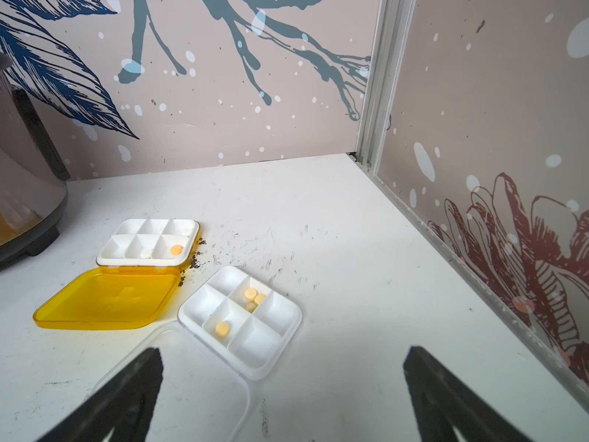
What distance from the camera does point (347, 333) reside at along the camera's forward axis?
21.6 centimetres

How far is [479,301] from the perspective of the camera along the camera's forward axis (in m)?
0.246

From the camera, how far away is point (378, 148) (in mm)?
495

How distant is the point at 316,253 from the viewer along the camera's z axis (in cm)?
28.7

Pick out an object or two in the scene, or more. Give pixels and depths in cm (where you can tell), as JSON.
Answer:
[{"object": "orange-lidded pillbox", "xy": [148, 243], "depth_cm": 26.4}, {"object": "clear-lidded pillbox", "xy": [240, 319]}]

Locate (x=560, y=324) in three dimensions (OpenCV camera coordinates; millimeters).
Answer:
(247, 89, 242)

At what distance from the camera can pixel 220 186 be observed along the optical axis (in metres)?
0.387

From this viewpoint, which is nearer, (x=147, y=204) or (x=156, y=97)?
(x=147, y=204)

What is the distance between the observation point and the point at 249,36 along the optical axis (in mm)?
381

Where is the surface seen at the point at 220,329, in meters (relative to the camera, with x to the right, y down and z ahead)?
(-0.060, 0.082, 0.200)

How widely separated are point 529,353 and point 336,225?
20.1 centimetres

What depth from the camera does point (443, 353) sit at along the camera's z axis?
208 mm

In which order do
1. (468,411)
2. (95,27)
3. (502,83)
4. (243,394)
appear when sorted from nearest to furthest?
1. (468,411)
2. (243,394)
3. (502,83)
4. (95,27)

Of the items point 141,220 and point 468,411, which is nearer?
point 468,411

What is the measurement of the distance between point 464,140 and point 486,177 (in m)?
0.051

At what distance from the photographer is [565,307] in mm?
236

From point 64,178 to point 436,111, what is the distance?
49.3cm

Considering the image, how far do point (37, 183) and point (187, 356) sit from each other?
0.806 feet
